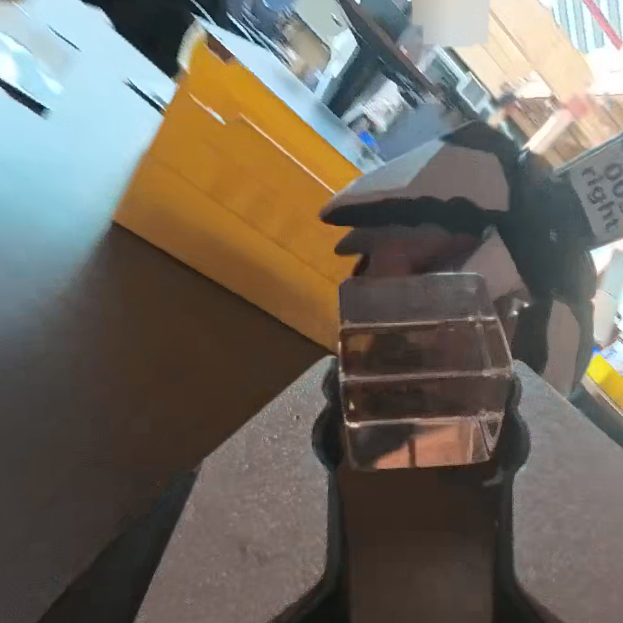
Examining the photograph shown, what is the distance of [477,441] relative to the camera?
11.8 centimetres

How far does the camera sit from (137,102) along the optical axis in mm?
607

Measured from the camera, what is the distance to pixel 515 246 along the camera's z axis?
0.221 m

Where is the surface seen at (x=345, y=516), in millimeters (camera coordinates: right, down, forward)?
(19, 112, 268)

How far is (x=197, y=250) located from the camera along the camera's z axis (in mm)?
379

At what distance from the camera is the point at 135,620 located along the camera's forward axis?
68mm

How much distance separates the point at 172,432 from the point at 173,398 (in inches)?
0.91

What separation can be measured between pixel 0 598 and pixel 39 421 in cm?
7.0

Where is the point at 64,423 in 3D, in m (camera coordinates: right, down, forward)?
(-0.089, 0.045, 0.216)

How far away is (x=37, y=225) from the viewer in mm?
317

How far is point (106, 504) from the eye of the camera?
0.639 feet

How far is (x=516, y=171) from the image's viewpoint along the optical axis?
0.222 meters

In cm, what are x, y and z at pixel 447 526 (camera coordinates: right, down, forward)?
(9.3, 14.7, 32.3)

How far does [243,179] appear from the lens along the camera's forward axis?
1.157 feet
